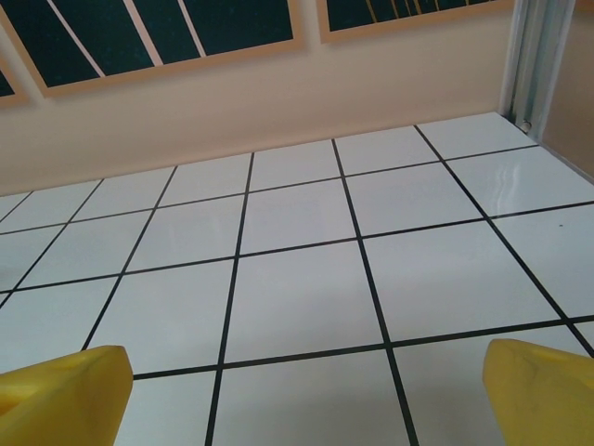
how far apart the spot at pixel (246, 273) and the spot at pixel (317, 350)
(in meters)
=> Approx. 0.091 meters.
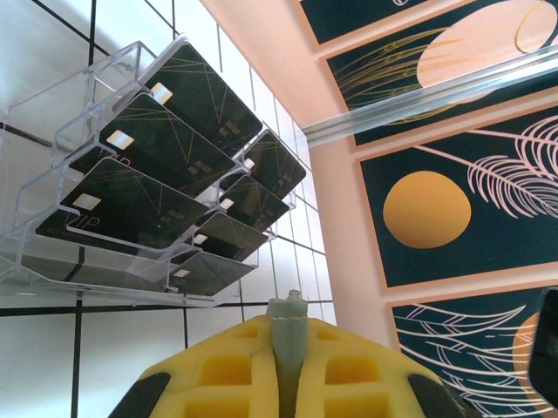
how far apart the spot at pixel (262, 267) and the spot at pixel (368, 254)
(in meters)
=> Approx. 0.407 meters.
